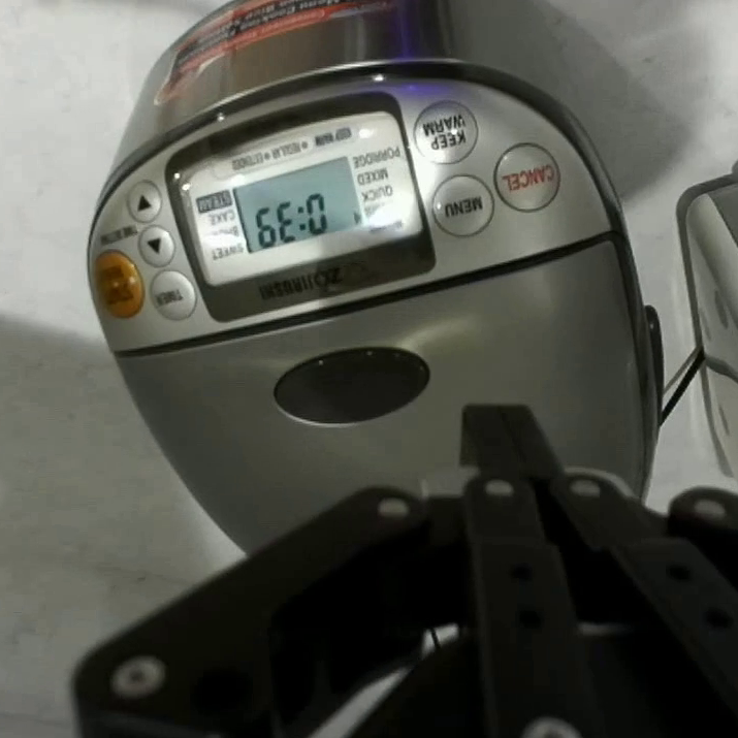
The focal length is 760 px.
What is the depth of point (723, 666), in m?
0.08
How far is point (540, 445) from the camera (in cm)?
14.6
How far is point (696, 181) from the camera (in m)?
0.45
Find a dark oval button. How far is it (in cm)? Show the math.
Location: (353, 385)
Edge pixels: (276, 401), (429, 370)
Apparent size = √((429 − 276)² + (401 − 370)²) = 156 px
Real size ≈ 6.0 cm
Distance from the camera = focal length × real size ÷ apparent size = 760 × 6.0 ÷ 156 = 29.2 cm
